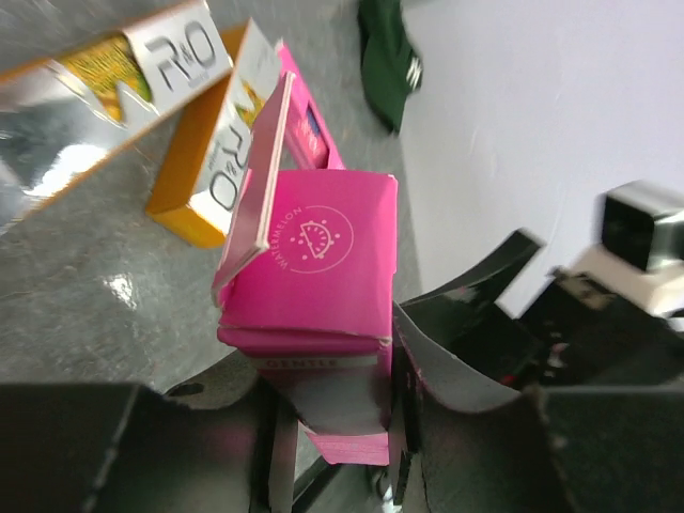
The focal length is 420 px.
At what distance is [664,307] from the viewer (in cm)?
22.9

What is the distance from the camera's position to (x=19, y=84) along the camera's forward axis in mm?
180

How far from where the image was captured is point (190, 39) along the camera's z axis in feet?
0.895

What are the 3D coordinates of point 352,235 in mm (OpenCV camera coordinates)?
(1, -4, 82)

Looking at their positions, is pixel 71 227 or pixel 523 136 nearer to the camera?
pixel 71 227

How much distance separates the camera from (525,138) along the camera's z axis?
0.769 m

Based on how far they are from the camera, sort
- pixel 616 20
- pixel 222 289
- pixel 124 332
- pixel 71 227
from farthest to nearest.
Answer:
pixel 616 20
pixel 124 332
pixel 71 227
pixel 222 289

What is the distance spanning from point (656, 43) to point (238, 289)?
0.873 meters

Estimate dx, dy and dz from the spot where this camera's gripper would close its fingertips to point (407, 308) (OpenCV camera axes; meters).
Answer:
(0.038, 0.012, 0.109)

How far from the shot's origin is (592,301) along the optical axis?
0.807ft

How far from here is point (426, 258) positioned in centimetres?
85.6

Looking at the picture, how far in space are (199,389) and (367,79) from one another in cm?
67.3

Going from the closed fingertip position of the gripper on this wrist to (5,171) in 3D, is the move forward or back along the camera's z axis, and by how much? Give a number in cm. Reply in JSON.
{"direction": "forward", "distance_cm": 2.3}

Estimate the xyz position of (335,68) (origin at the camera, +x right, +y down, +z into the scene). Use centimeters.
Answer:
(-1.8, -26.3, 58.0)

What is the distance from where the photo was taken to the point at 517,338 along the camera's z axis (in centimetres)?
26.7

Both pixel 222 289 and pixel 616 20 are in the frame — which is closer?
pixel 222 289

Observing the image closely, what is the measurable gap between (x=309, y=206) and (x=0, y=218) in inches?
6.24

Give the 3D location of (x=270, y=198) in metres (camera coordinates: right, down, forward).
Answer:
(-0.014, -0.011, 0.078)

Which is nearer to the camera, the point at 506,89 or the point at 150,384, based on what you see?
the point at 150,384

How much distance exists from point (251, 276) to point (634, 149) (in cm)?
82.2

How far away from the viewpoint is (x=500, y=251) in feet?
0.926

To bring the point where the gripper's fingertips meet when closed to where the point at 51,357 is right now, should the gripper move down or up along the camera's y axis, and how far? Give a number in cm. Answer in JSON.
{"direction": "down", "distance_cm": 3.3}

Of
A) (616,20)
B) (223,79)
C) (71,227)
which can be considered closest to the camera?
(71,227)

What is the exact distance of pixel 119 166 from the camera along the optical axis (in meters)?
0.263

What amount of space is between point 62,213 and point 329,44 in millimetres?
459

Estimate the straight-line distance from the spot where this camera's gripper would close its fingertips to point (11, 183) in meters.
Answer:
0.150

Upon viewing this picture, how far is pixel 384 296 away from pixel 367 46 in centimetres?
69.0
